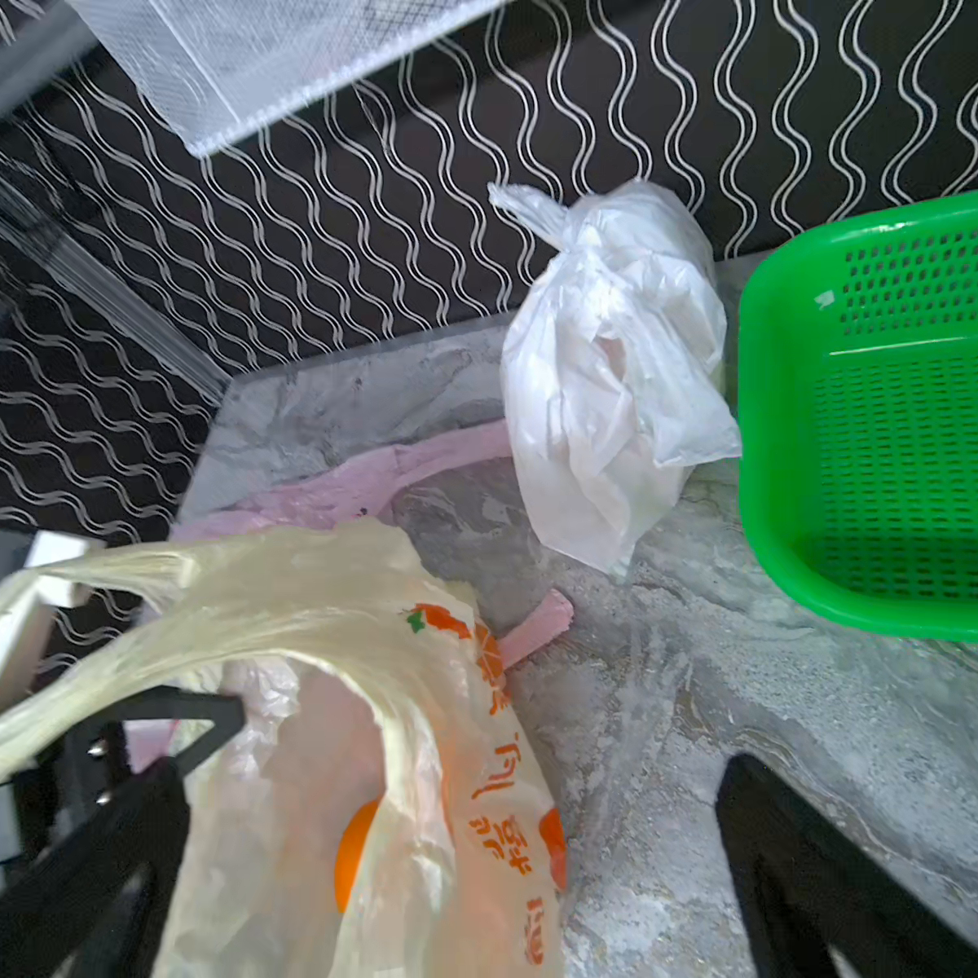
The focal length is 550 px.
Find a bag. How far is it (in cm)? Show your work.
Position in the image: (614, 344)
Edges: (503, 386), (720, 363)
Span in pixels = sqrt((720 - 503)**2 + (386 - 363)**2) = 218 px
Actual span ~ 15.4 cm
Distance from the camera = focal length * actual span / span in pixels = 550 * 15.4 / 218 = 38.9 cm
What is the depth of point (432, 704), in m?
0.244
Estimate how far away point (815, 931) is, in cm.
8.1
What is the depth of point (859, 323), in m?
0.424
